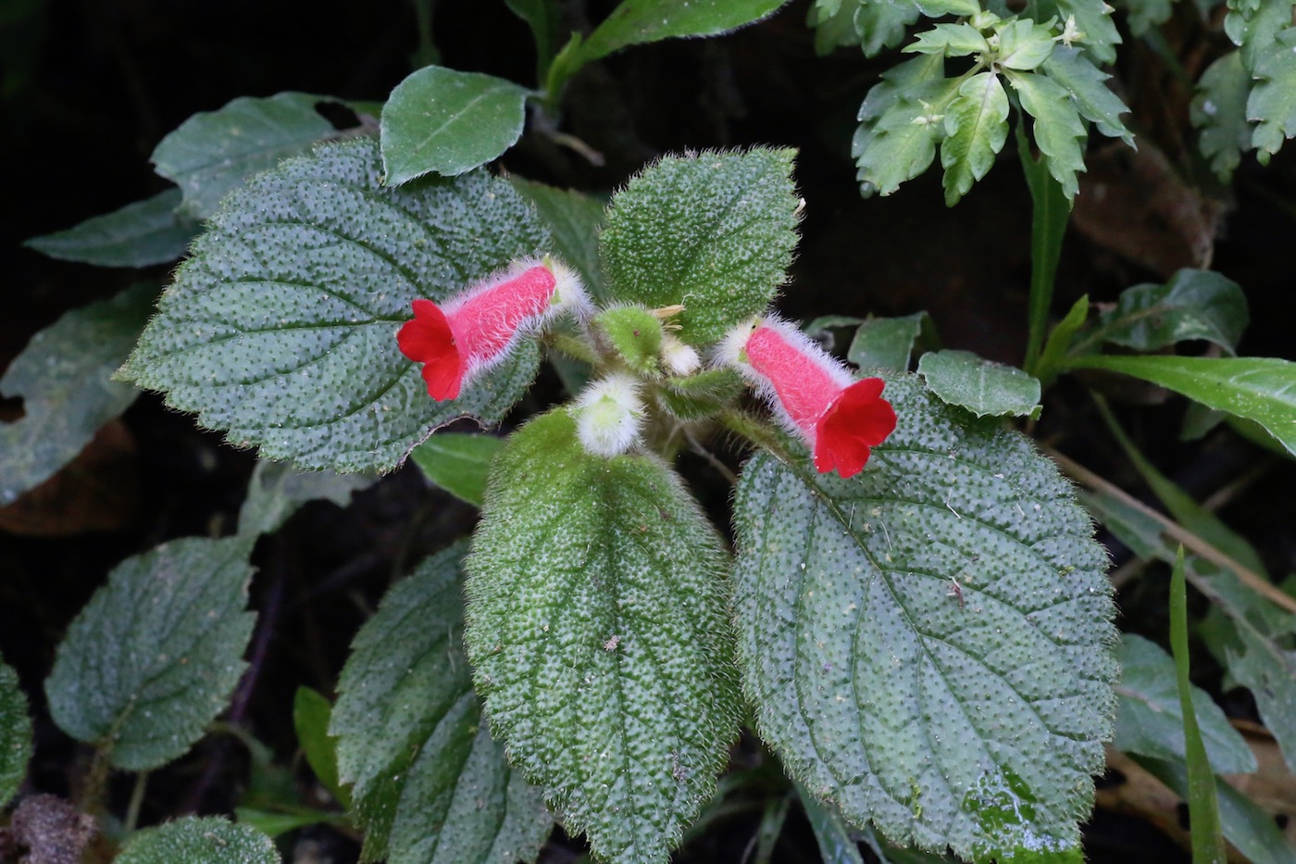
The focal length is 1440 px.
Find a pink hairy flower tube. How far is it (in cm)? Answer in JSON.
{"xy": [812, 394], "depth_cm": 20.6}
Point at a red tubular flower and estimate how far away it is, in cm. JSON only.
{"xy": [485, 322], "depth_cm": 21.0}
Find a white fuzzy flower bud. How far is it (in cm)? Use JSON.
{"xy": [609, 415], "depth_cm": 21.9}
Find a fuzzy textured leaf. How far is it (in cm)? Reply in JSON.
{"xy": [932, 636], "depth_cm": 21.0}
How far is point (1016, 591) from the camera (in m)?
0.21
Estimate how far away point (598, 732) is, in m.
0.20
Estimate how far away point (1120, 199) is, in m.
0.30
